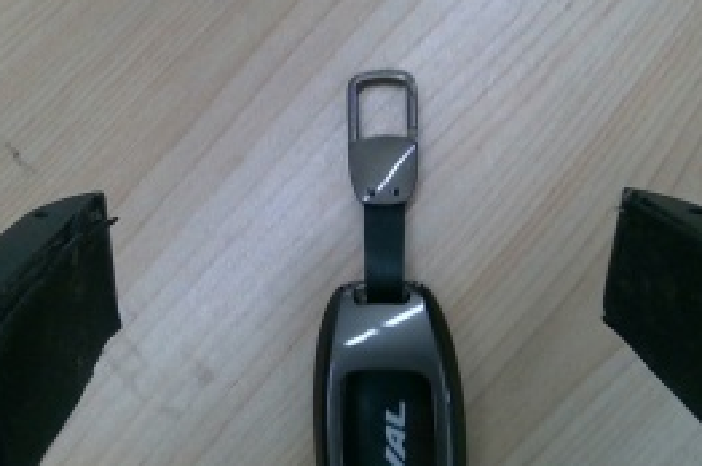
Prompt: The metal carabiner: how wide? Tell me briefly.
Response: Roughly 20 millimeters.

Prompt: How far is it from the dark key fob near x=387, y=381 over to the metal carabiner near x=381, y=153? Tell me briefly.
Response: Around 65 millimeters, point to point.

